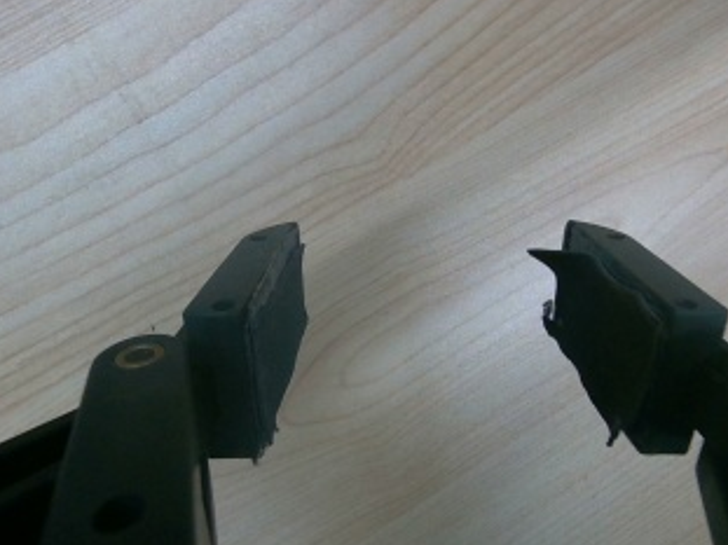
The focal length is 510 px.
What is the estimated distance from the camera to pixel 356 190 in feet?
0.529

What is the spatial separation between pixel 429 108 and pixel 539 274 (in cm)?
6.5

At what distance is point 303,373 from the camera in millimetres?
162

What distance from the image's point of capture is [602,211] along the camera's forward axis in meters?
0.164

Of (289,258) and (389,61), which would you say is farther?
(389,61)

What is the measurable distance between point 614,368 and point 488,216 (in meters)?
0.084

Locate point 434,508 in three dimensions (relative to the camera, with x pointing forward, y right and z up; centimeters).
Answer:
(16.3, 2.3, -7.7)

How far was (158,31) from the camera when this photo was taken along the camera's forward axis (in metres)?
0.159

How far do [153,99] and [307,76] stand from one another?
0.156 ft

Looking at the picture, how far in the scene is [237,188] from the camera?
0.160m

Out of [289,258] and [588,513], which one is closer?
[289,258]

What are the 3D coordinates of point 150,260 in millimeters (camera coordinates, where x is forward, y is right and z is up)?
(160, -65, 4)

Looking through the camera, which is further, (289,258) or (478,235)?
(478,235)

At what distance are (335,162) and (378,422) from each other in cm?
8.4

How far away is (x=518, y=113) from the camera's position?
0.533 feet

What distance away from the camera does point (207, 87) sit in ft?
0.523

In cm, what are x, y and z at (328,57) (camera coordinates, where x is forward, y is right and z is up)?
(16.0, -1.1, 6.7)

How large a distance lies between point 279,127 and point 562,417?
13.1cm

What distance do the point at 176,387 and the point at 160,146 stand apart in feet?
0.360

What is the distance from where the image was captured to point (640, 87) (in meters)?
0.164

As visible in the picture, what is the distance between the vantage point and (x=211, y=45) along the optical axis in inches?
6.27
